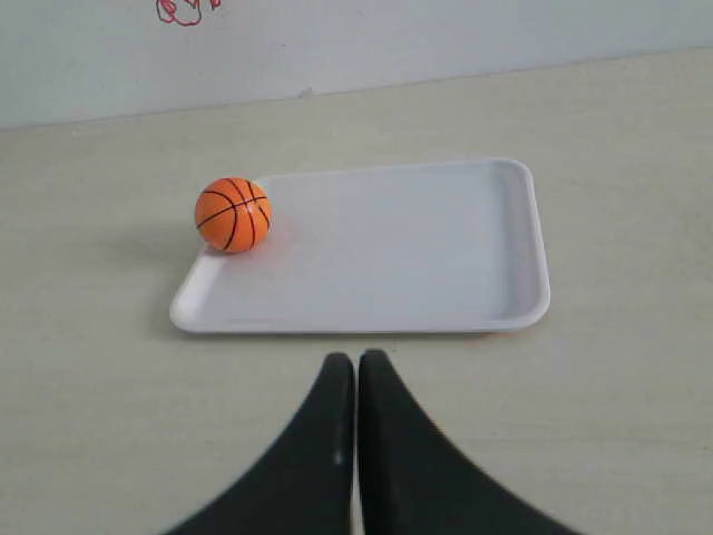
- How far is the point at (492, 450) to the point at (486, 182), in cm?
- Approx. 24.5 cm.
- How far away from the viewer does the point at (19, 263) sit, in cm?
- Approx. 49.9 cm.
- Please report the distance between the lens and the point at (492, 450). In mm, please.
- Approx. 279 mm.
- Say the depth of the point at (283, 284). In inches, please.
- Approx. 16.0 in.
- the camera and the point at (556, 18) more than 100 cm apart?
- No.
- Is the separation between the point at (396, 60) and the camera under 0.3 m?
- No.
